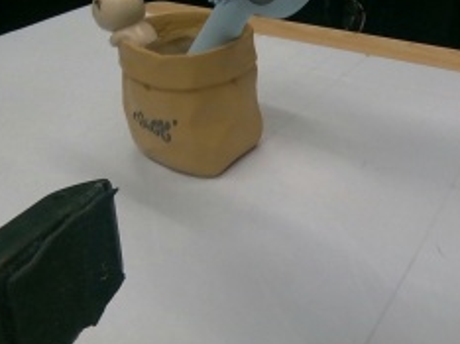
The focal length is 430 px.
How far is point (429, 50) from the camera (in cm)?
43.4
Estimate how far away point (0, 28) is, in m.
1.087
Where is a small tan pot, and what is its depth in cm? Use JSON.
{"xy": [189, 99], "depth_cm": 22.2}
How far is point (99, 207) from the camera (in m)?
0.080
